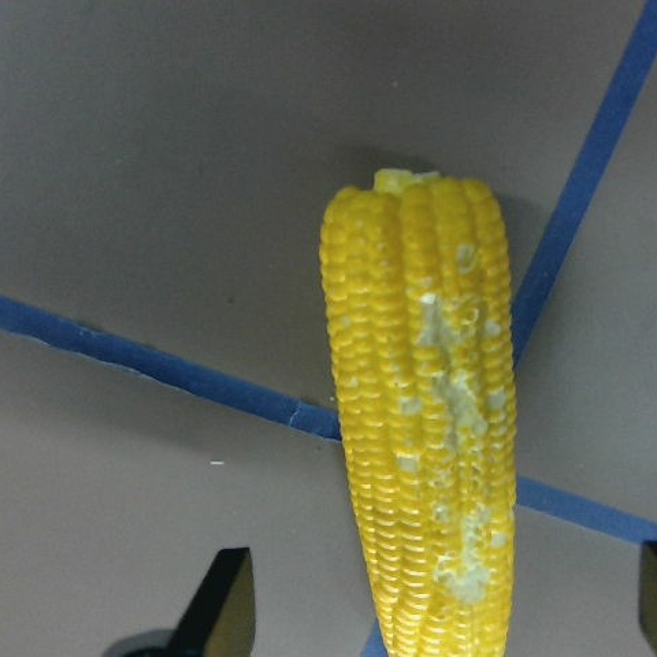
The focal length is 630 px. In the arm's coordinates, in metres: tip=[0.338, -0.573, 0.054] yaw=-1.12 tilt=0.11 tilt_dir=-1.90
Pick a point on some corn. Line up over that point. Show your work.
Corn: pixel (414, 247)
Going straight down, the gripper lands at: (434, 533)
Error right in the picture ~ -0.005 m
Error up in the picture ~ 0.078 m
Picture right, in the arm's axes = (cos(yaw), sin(yaw)) = (cos(-1.12), sin(-1.12)) = (0.436, -0.900)
Picture up, in the arm's axes = (-sin(yaw), cos(yaw)) = (0.900, 0.436)
Move = error right * picture right + error up * picture up = -0.005 * (0.436, -0.900) + 0.078 * (0.900, 0.436) = (0.068, 0.039) m
New position = tip + move = (0.338, -0.573) + (0.068, 0.039) = (0.406, -0.534) m
Length of the move = sqrt(0.068**2 + 0.039**2) = 0.078 m
Lined up before moving (within 0.02 m)? 0.078 >= 0.02, so no
